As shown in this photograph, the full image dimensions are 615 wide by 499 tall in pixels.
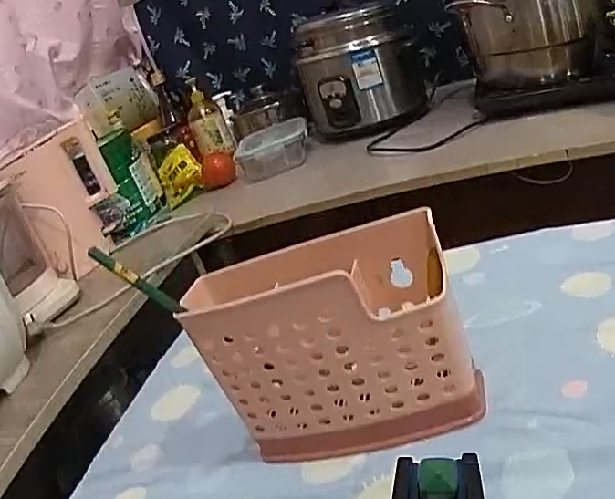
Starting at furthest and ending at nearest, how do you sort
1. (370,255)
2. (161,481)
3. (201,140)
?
(201,140), (161,481), (370,255)

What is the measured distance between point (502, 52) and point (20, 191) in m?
0.836

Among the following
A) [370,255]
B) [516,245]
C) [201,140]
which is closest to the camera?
[370,255]

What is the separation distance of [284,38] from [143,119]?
0.408m

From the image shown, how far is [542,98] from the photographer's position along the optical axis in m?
0.892

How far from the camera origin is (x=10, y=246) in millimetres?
859

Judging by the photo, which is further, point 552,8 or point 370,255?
point 552,8

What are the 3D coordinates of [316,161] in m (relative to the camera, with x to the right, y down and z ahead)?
(0.013, -0.170, 1.087)

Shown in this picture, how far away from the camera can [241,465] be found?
443 mm

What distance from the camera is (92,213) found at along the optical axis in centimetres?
95.8

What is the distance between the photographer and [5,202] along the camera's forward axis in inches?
31.65

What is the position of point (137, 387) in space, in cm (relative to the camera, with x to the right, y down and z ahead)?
(-28.0, 20.8, 86.2)

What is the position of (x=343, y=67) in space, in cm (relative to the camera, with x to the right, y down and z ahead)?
(5.7, -35.1, 105.6)

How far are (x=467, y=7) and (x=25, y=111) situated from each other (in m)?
0.878

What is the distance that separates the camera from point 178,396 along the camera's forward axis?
588mm

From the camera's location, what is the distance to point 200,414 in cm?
53.8

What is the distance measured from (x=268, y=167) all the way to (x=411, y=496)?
1.022 metres

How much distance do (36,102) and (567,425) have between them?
1183 millimetres

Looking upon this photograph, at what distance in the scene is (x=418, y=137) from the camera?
992 mm

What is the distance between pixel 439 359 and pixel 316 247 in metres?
0.118

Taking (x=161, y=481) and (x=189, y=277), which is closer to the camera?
(x=161, y=481)

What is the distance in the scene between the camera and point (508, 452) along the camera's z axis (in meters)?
0.333
